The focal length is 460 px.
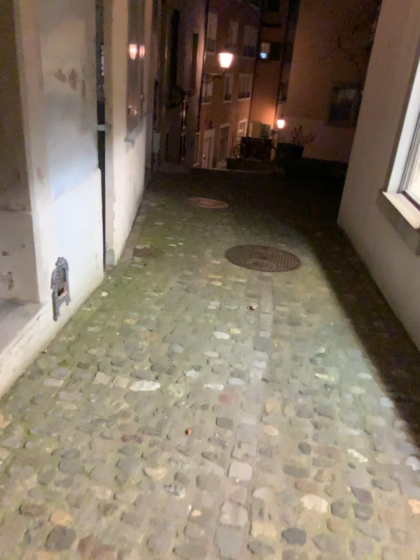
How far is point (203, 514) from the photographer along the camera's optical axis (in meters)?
1.52

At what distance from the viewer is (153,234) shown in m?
4.50

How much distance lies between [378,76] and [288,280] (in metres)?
2.04

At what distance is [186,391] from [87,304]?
1.05 meters

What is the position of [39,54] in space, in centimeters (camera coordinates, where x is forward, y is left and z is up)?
(198, 73, 94)

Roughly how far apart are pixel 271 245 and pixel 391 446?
2.85 metres

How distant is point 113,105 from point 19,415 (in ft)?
7.05

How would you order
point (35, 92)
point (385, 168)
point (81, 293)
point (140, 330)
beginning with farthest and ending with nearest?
1. point (385, 168)
2. point (81, 293)
3. point (140, 330)
4. point (35, 92)

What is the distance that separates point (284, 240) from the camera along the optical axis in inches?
188

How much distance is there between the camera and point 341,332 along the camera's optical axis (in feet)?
9.57

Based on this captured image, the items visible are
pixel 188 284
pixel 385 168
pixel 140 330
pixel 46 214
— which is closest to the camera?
pixel 46 214

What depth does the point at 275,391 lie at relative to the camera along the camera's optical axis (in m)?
2.24

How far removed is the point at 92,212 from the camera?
291cm

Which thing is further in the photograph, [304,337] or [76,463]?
[304,337]

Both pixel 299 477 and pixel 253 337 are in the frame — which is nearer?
pixel 299 477

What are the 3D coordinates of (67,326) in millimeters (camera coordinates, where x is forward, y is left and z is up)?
(2615, 802, -295)

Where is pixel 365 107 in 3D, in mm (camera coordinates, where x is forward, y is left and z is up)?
(4367, -1480, 1580)

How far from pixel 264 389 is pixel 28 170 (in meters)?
1.49

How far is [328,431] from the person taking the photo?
1.98 m

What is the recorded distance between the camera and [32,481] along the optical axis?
1.58m

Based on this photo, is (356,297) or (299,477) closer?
(299,477)

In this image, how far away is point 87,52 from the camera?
2557mm

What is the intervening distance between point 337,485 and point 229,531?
1.51 ft
